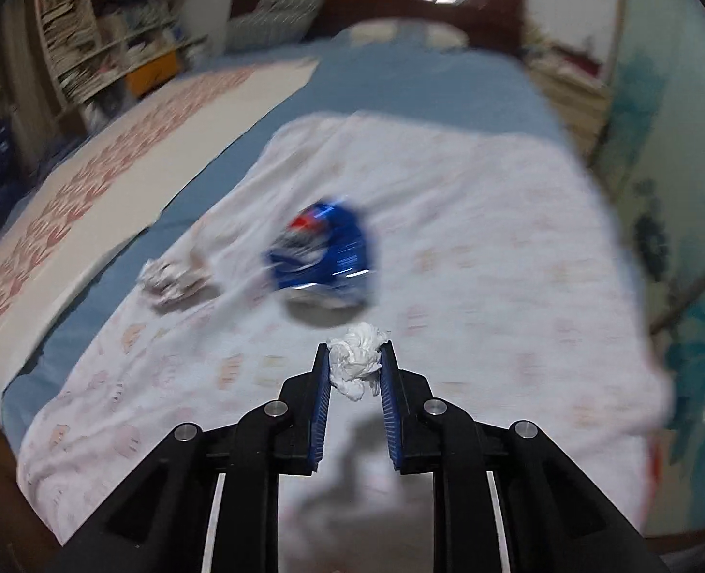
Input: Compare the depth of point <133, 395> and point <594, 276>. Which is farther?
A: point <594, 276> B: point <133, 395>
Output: A: point <594, 276>
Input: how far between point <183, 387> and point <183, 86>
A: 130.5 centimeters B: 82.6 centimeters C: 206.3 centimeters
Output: A: 130.5 centimeters
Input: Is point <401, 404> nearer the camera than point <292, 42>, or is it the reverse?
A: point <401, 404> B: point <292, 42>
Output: A: point <401, 404>
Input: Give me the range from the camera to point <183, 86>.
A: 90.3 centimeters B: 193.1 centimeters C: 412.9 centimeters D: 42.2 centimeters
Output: A: 90.3 centimeters
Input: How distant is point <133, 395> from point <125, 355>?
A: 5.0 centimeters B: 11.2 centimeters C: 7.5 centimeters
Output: A: 5.0 centimeters
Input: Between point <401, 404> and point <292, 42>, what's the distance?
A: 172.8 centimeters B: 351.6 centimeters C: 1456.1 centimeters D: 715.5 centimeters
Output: A: 172.8 centimeters
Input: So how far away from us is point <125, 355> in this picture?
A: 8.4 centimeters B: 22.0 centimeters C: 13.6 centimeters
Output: B: 22.0 centimeters
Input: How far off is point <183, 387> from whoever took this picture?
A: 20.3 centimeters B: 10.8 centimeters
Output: A: 20.3 centimeters
